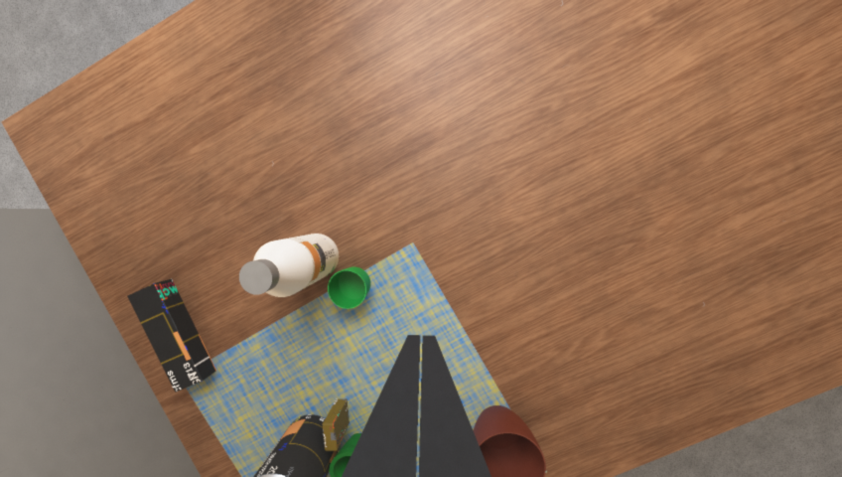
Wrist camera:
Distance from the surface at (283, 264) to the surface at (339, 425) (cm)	22.9 centimeters
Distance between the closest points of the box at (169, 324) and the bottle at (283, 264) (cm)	16.7 centimeters
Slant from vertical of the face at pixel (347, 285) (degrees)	90°
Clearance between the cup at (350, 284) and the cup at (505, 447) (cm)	20.1 centimeters
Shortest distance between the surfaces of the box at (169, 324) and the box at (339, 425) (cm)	16.9 centimeters
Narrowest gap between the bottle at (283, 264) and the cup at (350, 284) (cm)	0.8 centimeters
